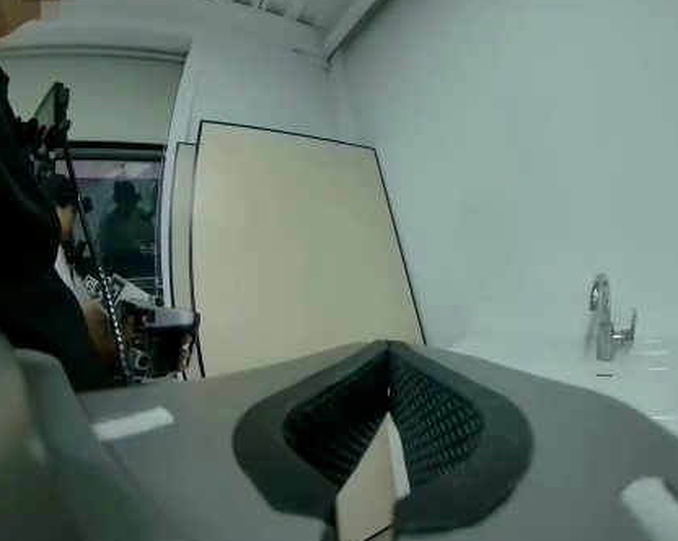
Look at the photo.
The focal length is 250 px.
distance from camera to the spot at (268, 167) (cm)? Reply in plain English.

From the lens, the spot at (268, 167) is about 100.1 centimeters away.

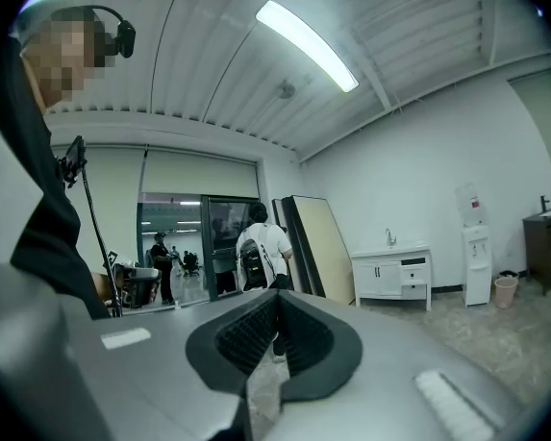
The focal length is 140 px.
distance from camera to the spot at (296, 85) (cm)? Reply in plain English.

From the lens, the spot at (296, 85) is about 141.4 centimeters away.

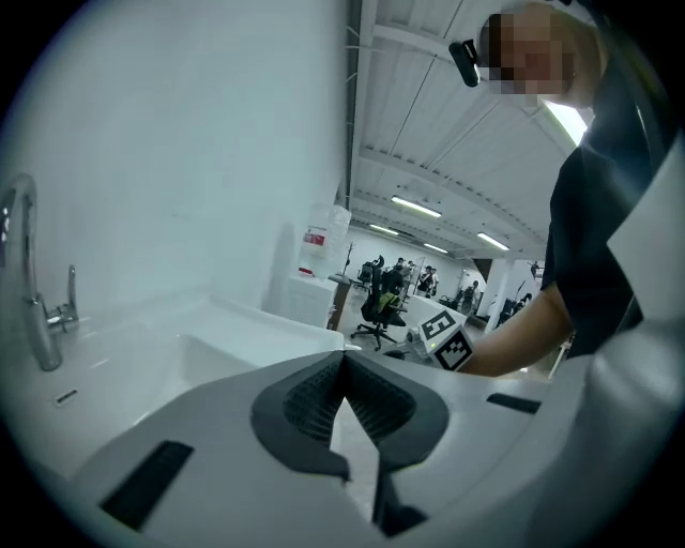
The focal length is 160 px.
distance from camera to the spot at (257, 321) (cm)? Reply in plain English.

From the lens, the spot at (257, 321) is about 47.4 centimeters away.

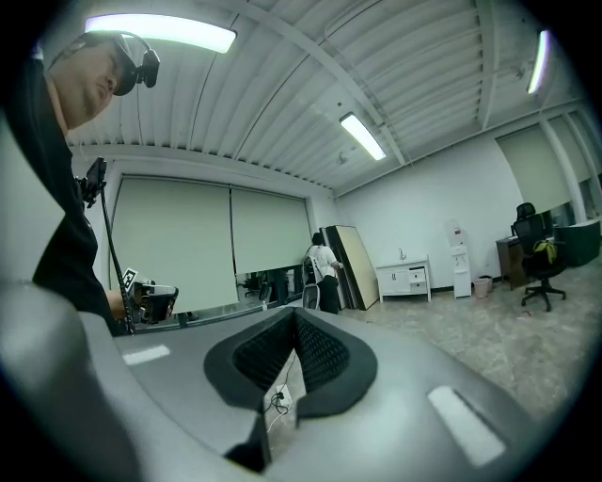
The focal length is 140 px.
distance from camera to the spot at (357, 114) (cm)? Reply in plain English.

From the lens, the spot at (357, 114) is about 153.3 centimeters away.

